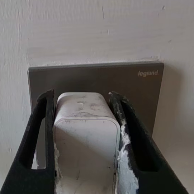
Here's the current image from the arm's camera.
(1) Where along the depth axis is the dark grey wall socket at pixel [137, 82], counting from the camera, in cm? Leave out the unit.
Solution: 15.6
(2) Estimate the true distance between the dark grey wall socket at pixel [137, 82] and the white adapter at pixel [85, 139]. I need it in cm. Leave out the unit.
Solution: 7.3
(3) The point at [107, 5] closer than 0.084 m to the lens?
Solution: No.
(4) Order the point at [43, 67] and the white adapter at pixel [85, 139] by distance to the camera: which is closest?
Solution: white adapter at pixel [85, 139]
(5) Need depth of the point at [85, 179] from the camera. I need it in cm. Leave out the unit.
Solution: 10.2
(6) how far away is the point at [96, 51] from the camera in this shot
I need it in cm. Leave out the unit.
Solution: 14.9
